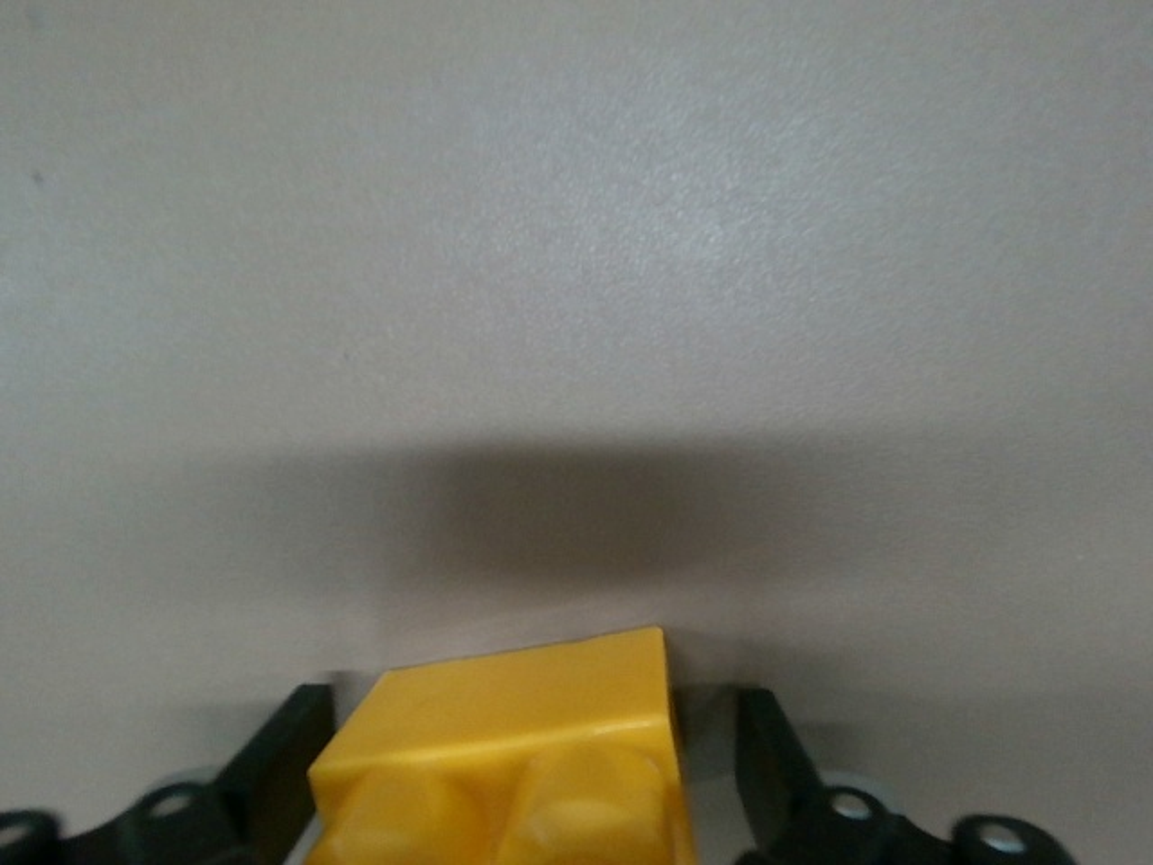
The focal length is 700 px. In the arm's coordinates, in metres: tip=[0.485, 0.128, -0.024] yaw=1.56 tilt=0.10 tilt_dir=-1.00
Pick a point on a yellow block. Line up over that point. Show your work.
Yellow block: at (530, 755)
Spot straight below the gripper: (538, 704)
Gap right in the image ≈ 0.005 m
Gap up in the image ≈ 0.014 m, after correcting for the viewing angle (in raw pixels, the point is below the landing spot)
Image right, in the arm's axes = (cos(yaw), sin(yaw)) = (cos(1.56), sin(1.56)) = (0.011, 1.000)
Image up, in the arm's axes = (-sin(yaw), cos(yaw)) = (-1.000, 0.011)
Move = gap right × image right + gap up × image up = 0.005 × (0.011, 1.000) + 0.014 × (-1.000, 0.011) = (-0.014, 0.005) m
Target = tip + move = (0.485, 0.128) + (-0.014, 0.005) = (0.471, 0.133) m
Length of the move = √((-0.014)² + 0.005²) = 0.015 m
Lined up before moving (within 0.02 m)? 0.015 < 0.02, so yes
